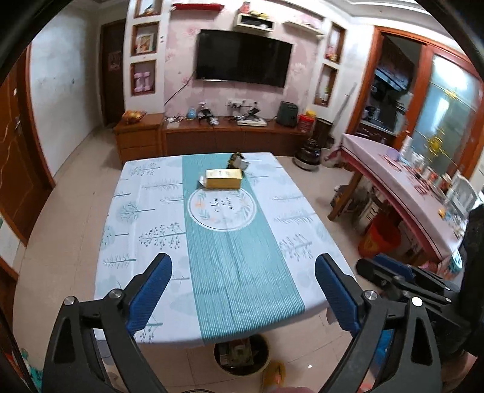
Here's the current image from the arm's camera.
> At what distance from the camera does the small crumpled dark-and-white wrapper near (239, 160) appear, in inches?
That's 24.8 inches.
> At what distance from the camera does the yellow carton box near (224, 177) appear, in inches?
That's 22.8 inches.
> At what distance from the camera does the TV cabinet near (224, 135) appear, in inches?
That's 72.1 inches.
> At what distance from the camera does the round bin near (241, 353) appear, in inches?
That's 24.8 inches.
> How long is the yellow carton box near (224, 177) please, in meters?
Somewhere around 0.128 meters.
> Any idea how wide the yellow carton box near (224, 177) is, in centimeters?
About 6.6 centimeters across.
